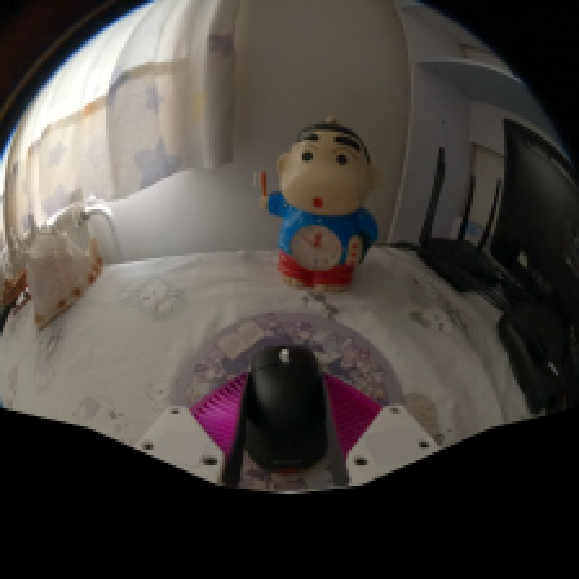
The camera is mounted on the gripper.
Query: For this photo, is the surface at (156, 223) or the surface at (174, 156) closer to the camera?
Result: The surface at (174, 156)
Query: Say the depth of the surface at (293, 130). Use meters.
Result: 0.451m
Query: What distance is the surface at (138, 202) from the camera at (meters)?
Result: 0.490m
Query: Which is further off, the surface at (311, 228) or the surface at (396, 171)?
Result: The surface at (396, 171)
